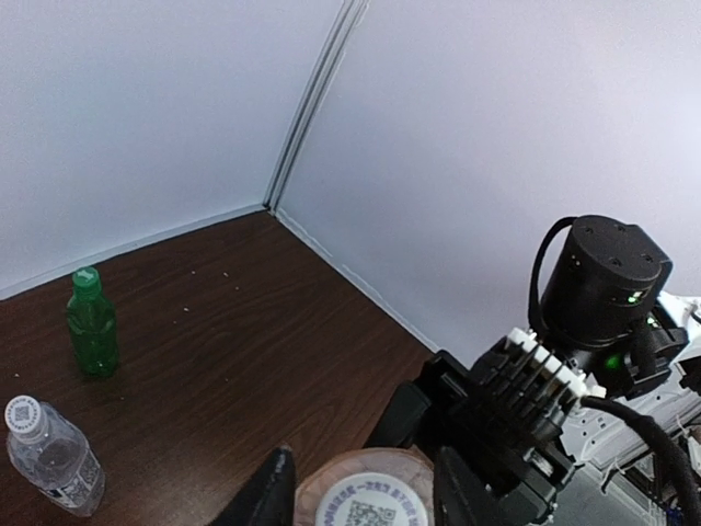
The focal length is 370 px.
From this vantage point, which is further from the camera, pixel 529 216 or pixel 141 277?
pixel 529 216

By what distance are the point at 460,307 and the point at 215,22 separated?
0.666m

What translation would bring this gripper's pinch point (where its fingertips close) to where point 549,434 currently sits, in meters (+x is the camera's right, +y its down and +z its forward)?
(0.077, 0.013, 0.036)

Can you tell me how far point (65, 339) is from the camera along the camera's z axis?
1.280 feet

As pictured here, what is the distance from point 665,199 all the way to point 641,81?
193 millimetres

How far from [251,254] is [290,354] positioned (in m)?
0.232

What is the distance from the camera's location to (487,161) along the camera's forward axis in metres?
0.595

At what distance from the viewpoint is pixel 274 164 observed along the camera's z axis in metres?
0.794

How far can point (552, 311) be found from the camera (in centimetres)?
18.9

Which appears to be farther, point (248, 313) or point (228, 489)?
point (248, 313)

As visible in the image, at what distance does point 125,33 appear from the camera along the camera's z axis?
0.337 m

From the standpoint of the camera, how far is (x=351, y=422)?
0.512m

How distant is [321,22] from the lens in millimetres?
595

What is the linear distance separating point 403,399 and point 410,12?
0.679 metres

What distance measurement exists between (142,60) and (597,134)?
688mm

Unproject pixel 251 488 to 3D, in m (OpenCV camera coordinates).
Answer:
(-0.024, 0.047, 0.070)

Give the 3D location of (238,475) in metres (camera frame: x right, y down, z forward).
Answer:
(-0.148, 0.242, 0.384)

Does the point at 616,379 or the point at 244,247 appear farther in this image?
the point at 244,247

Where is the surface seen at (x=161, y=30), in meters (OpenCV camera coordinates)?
(-0.270, -0.331, 0.375)

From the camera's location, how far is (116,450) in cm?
33.2

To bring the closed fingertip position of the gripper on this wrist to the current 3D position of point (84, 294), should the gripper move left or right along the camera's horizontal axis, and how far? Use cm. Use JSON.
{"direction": "left", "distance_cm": 28.4}

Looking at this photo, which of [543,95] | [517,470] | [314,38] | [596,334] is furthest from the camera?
[314,38]

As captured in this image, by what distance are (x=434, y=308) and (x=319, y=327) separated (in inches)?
9.86

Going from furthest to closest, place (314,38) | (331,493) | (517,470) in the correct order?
(314,38) → (517,470) → (331,493)

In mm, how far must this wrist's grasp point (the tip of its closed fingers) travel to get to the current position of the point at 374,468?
11

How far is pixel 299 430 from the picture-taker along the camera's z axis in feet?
1.537

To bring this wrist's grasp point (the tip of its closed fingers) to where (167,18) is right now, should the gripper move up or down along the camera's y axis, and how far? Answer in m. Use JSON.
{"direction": "up", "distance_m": 0.399}
